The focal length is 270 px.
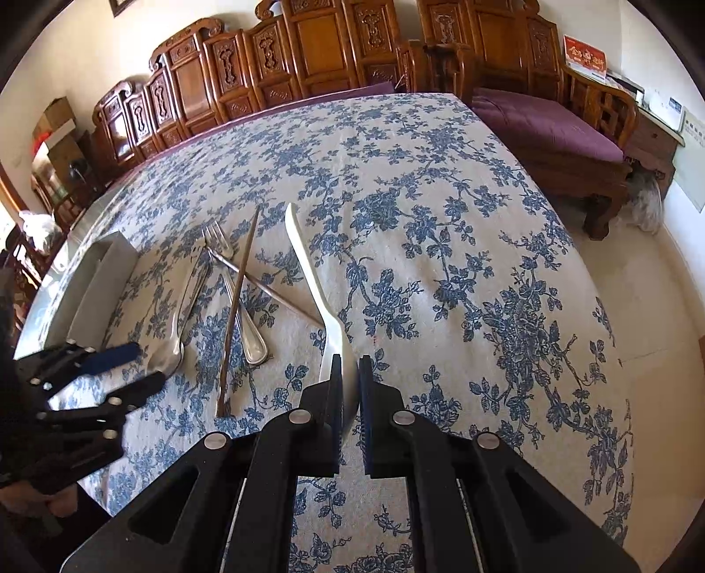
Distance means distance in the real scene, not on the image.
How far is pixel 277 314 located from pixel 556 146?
0.84 metres

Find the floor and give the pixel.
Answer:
(661,309)

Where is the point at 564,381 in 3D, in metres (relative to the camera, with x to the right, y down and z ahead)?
(0.146, 0.058, 0.136)

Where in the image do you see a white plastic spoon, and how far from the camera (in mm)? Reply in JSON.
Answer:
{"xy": [311, 273], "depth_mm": 164}

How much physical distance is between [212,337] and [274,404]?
0.282 ft

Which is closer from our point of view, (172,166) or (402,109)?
(402,109)

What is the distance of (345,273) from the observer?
0.22m

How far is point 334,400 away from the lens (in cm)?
8.6

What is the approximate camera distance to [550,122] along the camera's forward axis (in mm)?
533

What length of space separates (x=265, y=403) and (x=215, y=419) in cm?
4.4

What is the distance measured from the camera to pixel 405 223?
0.24 metres

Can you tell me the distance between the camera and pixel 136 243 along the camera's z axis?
340 millimetres

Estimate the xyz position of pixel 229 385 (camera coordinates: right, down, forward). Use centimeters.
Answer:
(-9.1, 6.6, 18.1)

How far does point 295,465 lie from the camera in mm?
62

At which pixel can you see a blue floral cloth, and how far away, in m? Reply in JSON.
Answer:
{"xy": [441, 221], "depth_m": 0.235}

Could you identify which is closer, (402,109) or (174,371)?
(174,371)

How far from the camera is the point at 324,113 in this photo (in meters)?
0.48

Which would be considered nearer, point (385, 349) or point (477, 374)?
point (477, 374)

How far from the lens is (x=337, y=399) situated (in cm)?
8.8

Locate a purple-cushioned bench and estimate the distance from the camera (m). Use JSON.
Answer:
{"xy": [551, 124], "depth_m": 0.527}

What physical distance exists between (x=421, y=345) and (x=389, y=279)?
2.33 inches
